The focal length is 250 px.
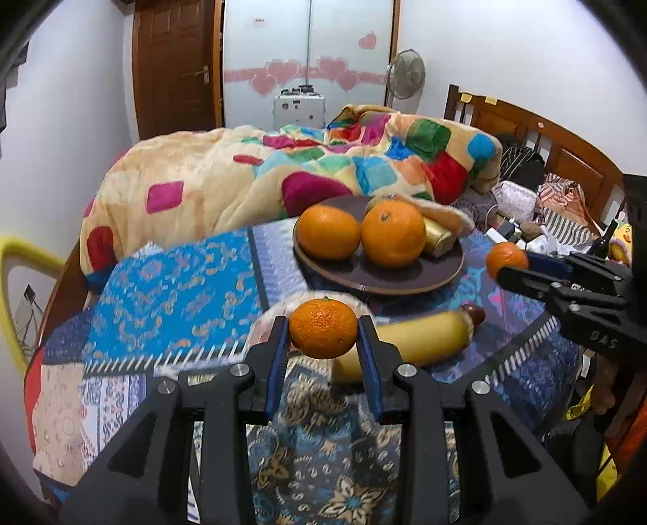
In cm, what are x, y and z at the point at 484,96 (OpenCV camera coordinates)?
(99.8, -102.4, 105.0)

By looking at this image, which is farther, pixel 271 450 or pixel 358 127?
pixel 358 127

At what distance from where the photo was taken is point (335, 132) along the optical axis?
3.323 feet

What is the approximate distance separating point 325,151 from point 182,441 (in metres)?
0.72

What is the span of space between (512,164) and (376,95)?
5.010 feet

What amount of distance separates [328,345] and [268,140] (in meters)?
0.92

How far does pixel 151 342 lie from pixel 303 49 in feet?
7.11

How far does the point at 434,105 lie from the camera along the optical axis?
147.8 cm

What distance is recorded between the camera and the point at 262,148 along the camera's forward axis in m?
0.72

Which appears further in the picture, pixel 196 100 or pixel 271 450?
pixel 196 100

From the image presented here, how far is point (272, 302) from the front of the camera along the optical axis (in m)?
0.22

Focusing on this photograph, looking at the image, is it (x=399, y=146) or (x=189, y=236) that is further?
(x=399, y=146)

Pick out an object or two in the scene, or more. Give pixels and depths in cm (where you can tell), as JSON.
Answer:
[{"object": "small orange", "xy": [322, 331], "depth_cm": 10.4}, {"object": "plate", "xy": [364, 279]}]

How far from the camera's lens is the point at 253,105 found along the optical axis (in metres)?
1.64

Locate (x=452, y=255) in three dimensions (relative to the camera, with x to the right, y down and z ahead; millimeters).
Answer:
(143, -5, 252)

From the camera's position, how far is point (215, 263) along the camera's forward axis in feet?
0.84

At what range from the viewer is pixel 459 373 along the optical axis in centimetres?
15.9

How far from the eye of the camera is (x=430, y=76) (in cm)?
139.3
